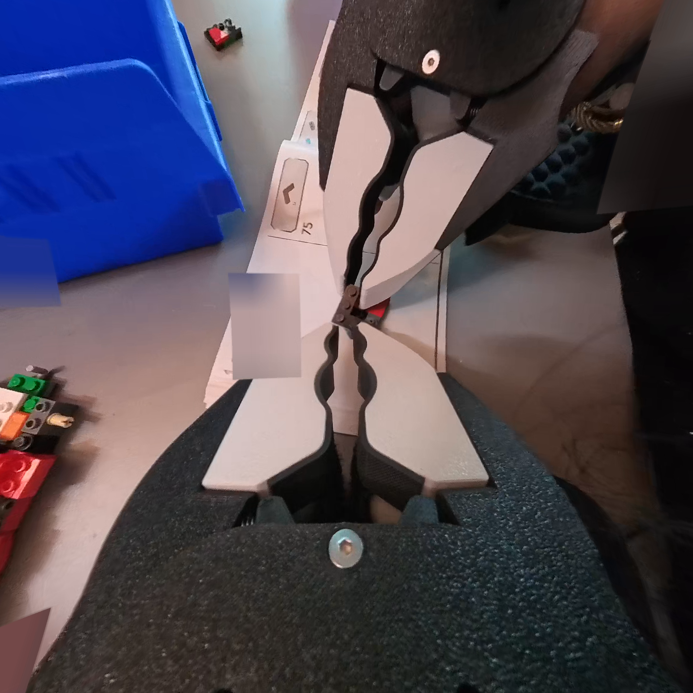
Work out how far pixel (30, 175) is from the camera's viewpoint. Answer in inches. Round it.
4 inches
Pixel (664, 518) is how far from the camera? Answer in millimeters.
152 millimeters
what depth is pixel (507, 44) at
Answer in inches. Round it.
4 inches
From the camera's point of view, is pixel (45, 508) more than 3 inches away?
Yes
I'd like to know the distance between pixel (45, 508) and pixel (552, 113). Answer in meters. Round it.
0.26 meters
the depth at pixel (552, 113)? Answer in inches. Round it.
4 inches
